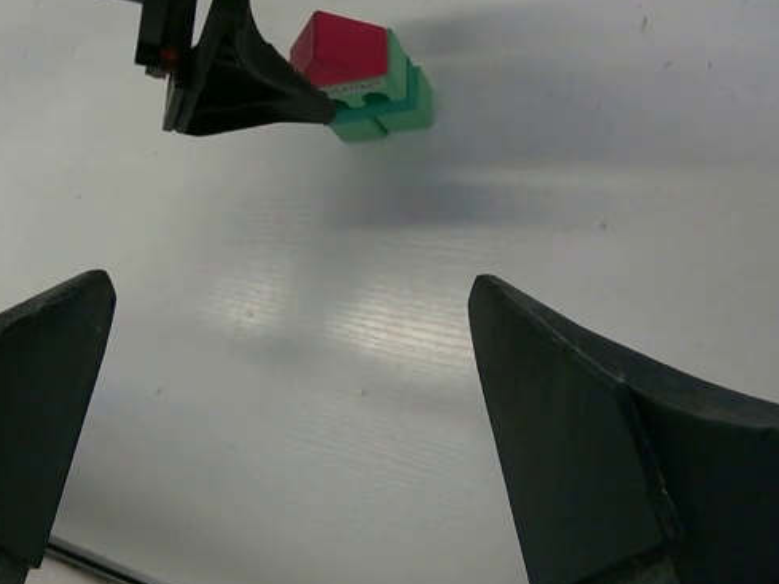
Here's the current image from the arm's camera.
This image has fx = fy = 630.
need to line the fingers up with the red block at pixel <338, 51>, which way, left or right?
right
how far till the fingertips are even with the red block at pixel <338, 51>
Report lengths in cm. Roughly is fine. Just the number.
19
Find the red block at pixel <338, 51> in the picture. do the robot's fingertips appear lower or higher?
lower
